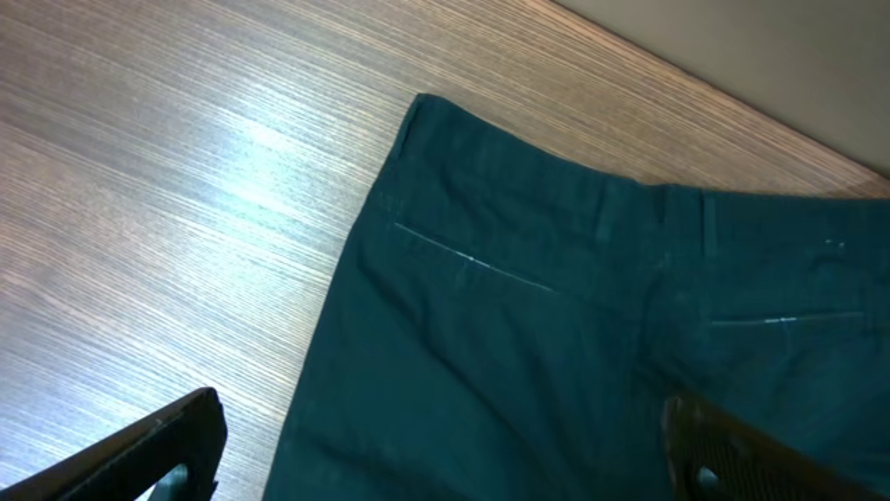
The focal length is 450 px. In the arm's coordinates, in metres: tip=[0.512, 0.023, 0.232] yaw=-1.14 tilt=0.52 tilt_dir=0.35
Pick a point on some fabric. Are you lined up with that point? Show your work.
Fabric: pixel (554, 292)
Going straight down, the gripper lands at: (429, 318)
Gap right in the picture ≈ 0.093 m
Gap up in the picture ≈ 0.020 m
Picture right, in the arm's axes = (cos(yaw), sin(yaw)) = (cos(-1.14), sin(-1.14)) = (0.418, -0.909)
Picture up, in the arm's axes = (-sin(yaw), cos(yaw)) = (0.909, 0.418)
Move = gap right * picture right + gap up * picture up = 0.093 * (0.418, -0.909) + 0.020 * (0.909, 0.418) = (0.057, -0.076) m
New position = tip + move = (0.512, 0.023) + (0.057, -0.076) = (0.569, -0.053) m
Distance to move = sqrt(0.057^2 + (-0.076)^2) = 0.095 m
Lined up (within 0.02 m)? 0.095 >= 0.02, so no
